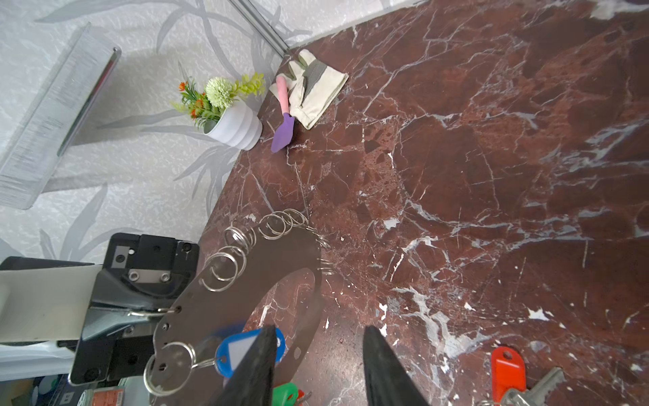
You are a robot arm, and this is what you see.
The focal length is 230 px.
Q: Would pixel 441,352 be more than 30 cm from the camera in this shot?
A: Nope.
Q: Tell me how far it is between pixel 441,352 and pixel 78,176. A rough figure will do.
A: ~79 cm.
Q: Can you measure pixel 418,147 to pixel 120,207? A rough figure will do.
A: ~74 cm.
